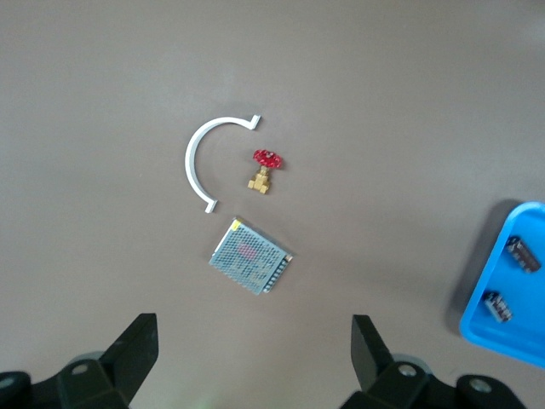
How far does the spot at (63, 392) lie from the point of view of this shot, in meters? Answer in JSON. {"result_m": 0.095}
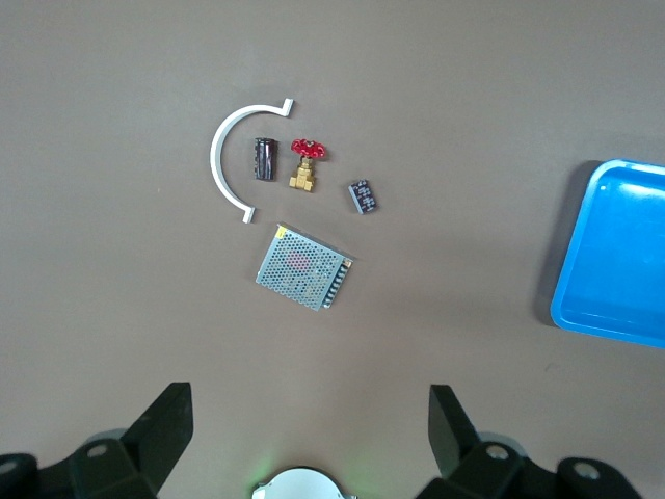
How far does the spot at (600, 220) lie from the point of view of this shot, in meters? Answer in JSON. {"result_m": 0.613}
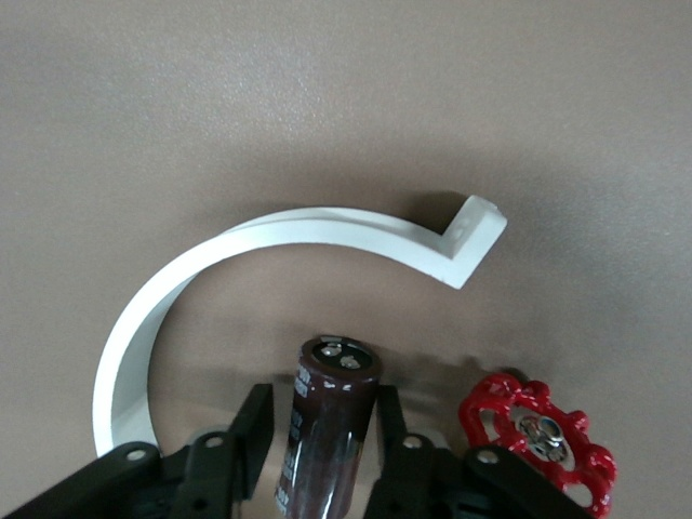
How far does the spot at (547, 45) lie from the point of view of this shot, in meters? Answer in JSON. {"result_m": 0.133}
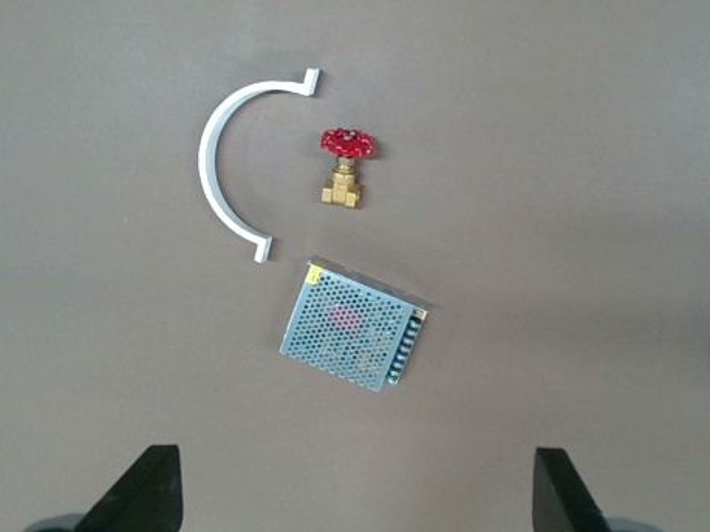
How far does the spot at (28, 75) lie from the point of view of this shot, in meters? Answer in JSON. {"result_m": 0.636}
